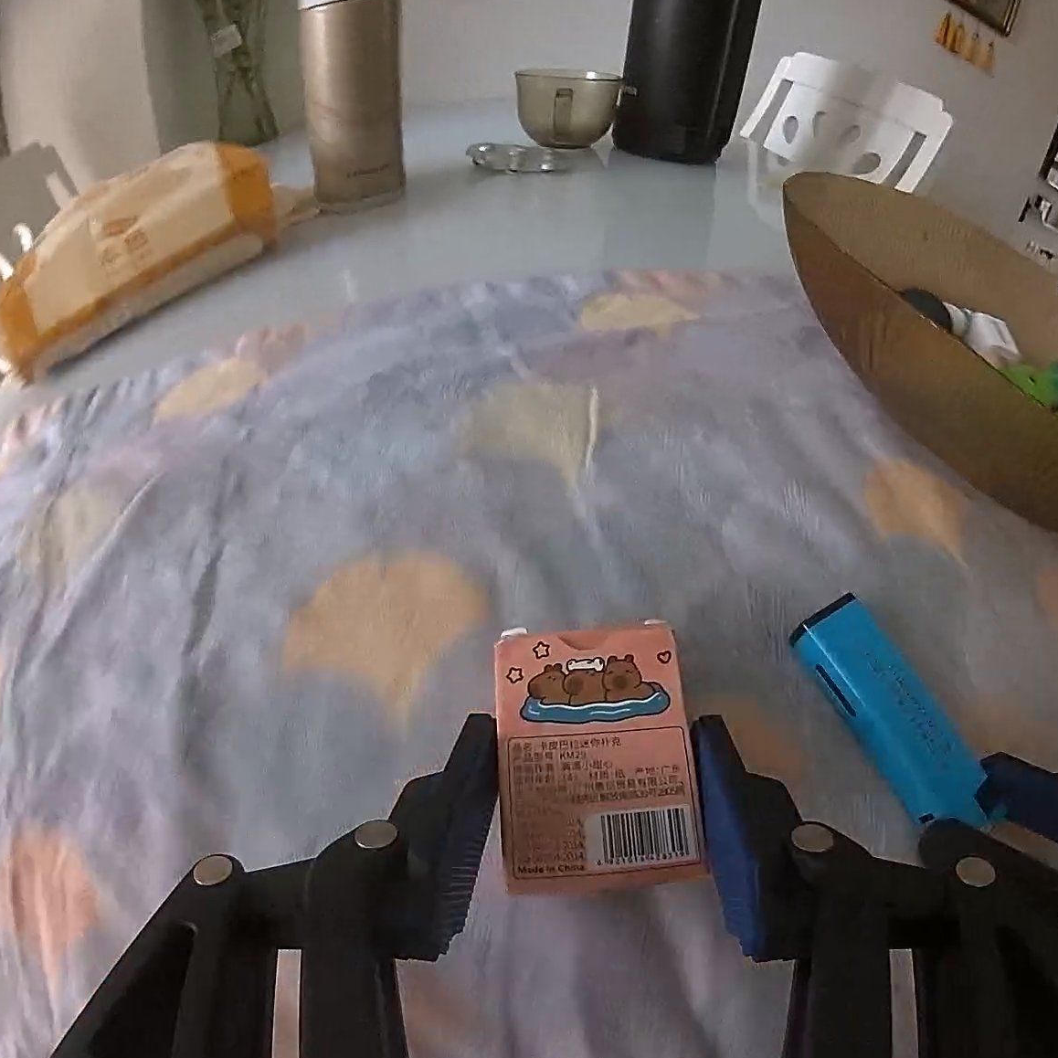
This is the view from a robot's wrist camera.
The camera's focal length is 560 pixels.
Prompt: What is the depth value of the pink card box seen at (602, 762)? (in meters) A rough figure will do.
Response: I'd say 0.10 m.

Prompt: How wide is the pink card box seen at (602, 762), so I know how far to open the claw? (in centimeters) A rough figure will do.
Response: Around 4 cm across.

